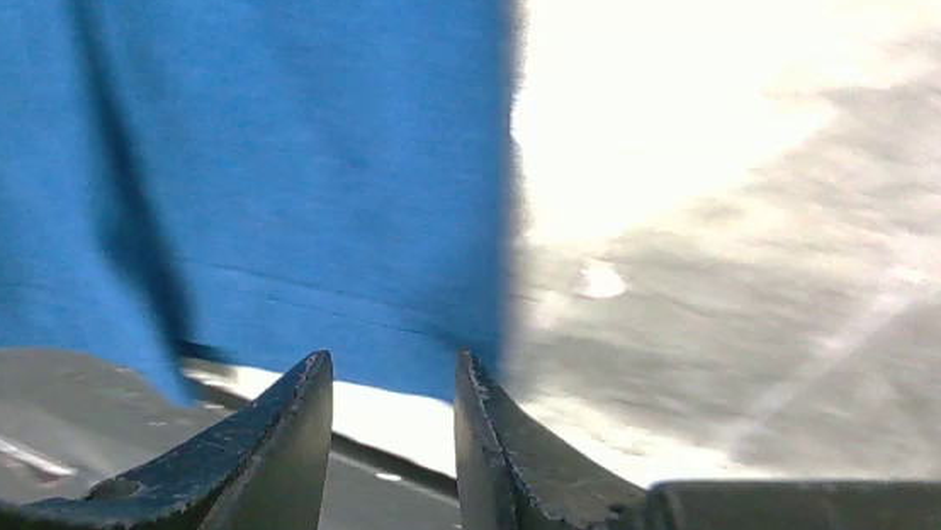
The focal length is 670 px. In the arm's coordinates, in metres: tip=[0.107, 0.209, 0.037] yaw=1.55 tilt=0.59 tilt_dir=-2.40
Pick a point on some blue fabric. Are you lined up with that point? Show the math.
Blue fabric: pixel (202, 111)
Spot straight below the gripper: (435, 320)
Offset right in the picture ~ -0.065 m
Offset up in the picture ~ 0.048 m
Picture right, in the arm's axes = (cos(yaw), sin(yaw)) = (cos(1.55), sin(1.55)) = (0.021, 1.000)
Picture up, in the arm's axes = (-sin(yaw), cos(yaw)) = (-1.000, 0.021)
Move = offset right * picture right + offset up * picture up = -0.065 * (0.021, 1.000) + 0.048 * (-1.000, 0.021) = (-0.049, -0.064) m
Target = tip + move = (0.107, 0.209) + (-0.049, -0.064) = (0.058, 0.145) m
Distance to move = sqrt((-0.049)**2 + (-0.064)**2) = 0.081 m
Lined up (within 0.02 m)? 0.081 >= 0.02, so no
